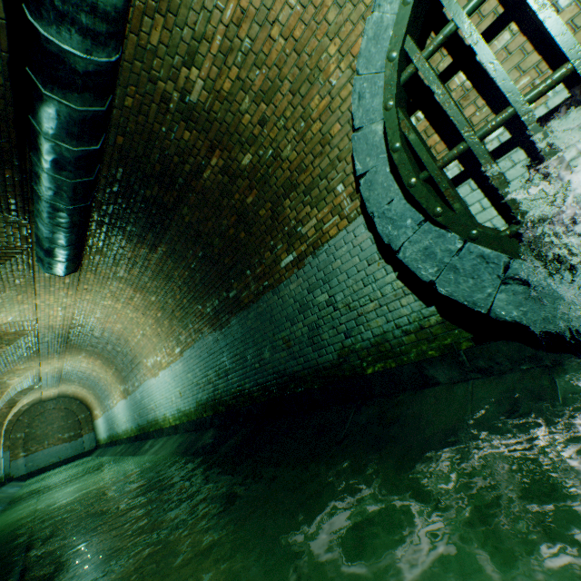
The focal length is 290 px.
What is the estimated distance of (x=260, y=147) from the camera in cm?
385

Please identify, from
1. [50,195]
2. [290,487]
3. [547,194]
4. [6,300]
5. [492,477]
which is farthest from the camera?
[6,300]

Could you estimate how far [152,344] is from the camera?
903cm

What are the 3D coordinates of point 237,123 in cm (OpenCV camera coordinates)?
(-69, -217, 376)

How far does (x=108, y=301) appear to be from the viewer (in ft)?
27.5

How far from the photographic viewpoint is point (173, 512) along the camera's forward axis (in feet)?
11.0

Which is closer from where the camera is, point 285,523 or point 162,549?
point 285,523

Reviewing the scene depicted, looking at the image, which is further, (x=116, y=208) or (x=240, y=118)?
(x=116, y=208)

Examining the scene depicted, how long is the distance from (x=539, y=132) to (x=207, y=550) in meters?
3.76

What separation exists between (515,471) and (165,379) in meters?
8.83

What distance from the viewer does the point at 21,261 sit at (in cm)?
583

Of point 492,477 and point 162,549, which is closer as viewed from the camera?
point 492,477

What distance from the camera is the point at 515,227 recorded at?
2.11 m

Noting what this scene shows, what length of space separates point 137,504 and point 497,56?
258 inches

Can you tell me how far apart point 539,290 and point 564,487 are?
118 centimetres

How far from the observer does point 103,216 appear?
542cm

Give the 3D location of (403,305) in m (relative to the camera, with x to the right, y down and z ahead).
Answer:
(1.16, 0.15, 2.99)

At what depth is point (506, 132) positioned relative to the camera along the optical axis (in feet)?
7.35

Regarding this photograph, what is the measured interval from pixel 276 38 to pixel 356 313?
10.1 ft

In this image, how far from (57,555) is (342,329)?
4.18 meters

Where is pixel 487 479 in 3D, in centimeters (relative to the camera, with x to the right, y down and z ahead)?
(108, 104, 159)

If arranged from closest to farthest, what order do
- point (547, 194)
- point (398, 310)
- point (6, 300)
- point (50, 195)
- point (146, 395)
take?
point (547, 194) → point (398, 310) → point (50, 195) → point (6, 300) → point (146, 395)

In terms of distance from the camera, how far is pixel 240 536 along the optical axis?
89.4 inches
